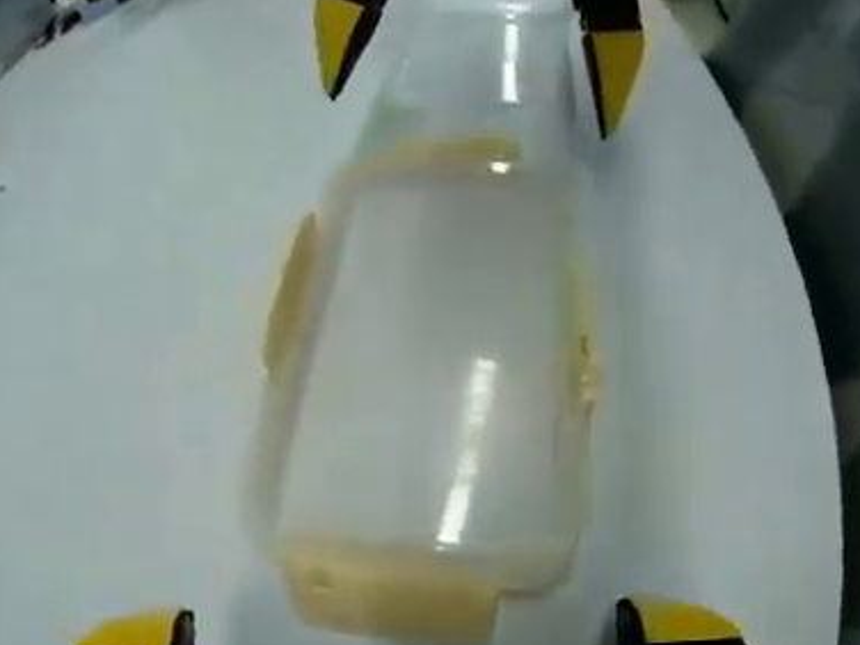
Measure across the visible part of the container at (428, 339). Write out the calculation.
Physical span ≈ 12.7 cm
Edge pixels: (274, 308), (590, 337)
Span in pixels = √((590 - 274)² + (337 - 308)²) = 317 px
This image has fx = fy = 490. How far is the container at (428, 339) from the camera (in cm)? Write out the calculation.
Distance = focal length × physical span / span in pixels = 490 × 12.7 / 317 = 19.6 cm
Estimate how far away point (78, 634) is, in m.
0.15
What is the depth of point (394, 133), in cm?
23.6
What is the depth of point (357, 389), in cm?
17.5
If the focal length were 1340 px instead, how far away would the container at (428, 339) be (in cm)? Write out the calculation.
Distance = focal length × physical span / span in pixels = 1340 × 12.7 / 317 = 53.7 cm
